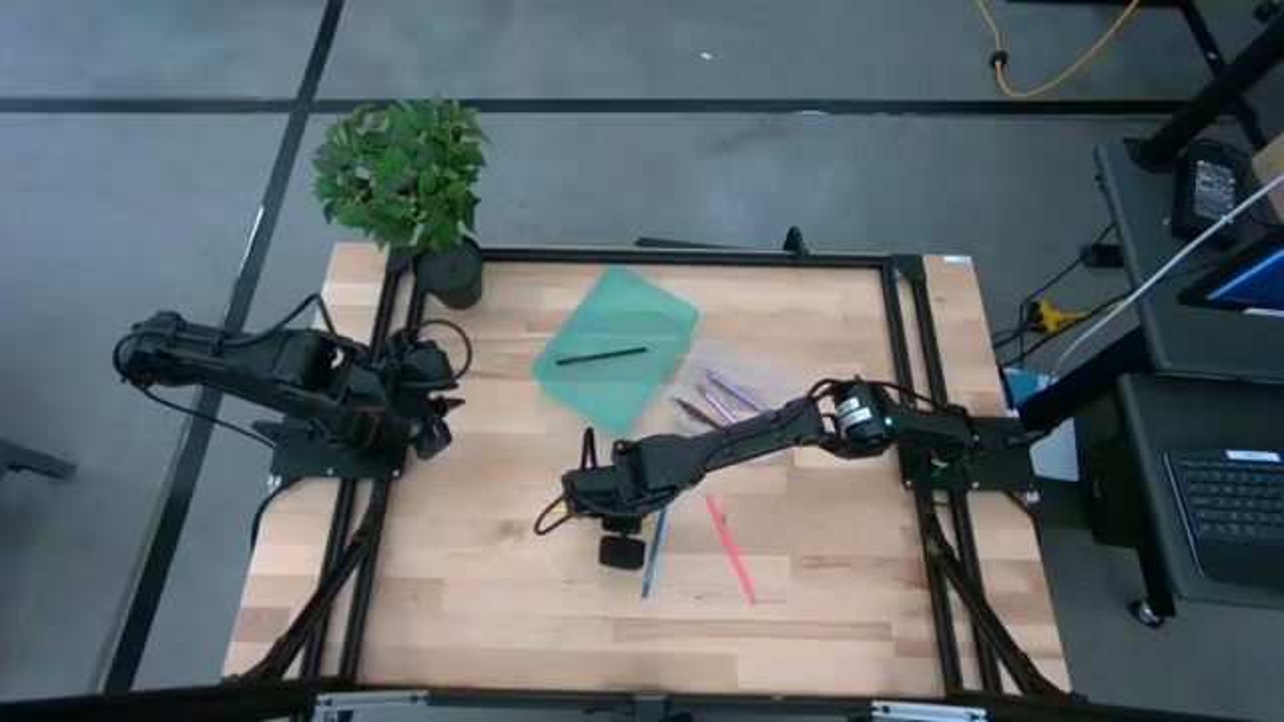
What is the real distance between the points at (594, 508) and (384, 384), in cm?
29.6
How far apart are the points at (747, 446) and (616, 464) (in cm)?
17.6
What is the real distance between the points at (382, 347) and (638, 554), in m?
0.459
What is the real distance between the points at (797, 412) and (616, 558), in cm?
34.3
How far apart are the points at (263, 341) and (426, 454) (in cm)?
23.2
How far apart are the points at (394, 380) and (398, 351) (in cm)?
16.2
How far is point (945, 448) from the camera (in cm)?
89.5
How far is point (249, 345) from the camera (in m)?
0.724
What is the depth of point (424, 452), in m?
0.828
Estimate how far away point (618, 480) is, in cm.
80.7
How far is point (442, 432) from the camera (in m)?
0.825
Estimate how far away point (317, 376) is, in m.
0.718
